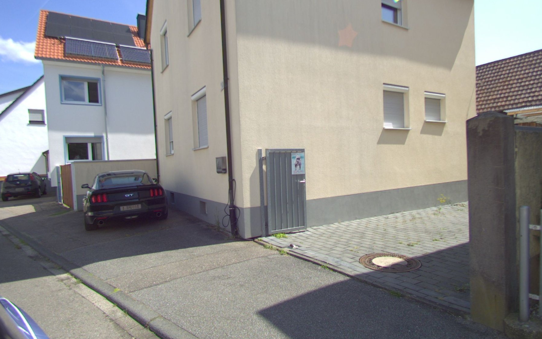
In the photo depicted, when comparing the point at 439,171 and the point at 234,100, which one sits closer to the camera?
the point at 234,100

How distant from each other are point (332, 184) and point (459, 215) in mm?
3240

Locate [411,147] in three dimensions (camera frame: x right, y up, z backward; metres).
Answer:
(3.73, 0.58, -8.14)

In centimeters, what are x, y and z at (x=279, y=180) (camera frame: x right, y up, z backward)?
(16, -20, -587)

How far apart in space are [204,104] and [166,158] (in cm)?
399

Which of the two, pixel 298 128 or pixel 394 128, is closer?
pixel 298 128

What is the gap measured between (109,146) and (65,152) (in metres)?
1.91

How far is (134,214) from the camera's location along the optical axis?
269 inches

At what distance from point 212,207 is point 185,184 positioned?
89.4 inches

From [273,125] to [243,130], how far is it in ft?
2.12

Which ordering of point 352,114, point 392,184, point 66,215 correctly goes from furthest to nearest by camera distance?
point 66,215 → point 392,184 → point 352,114

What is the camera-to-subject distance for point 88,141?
15.3m

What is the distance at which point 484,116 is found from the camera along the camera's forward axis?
8.89 feet

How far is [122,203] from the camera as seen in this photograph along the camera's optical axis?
6715 millimetres

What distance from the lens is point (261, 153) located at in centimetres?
570

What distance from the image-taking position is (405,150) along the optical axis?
26.2ft

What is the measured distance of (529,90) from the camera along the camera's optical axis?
16.5 meters

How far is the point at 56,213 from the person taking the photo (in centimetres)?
1024

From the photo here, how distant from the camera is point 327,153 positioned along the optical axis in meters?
6.57

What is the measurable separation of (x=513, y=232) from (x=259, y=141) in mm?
4779

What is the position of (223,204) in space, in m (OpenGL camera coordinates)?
(-1.00, -0.71, -6.37)

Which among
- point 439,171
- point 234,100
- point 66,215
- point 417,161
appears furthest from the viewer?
point 66,215
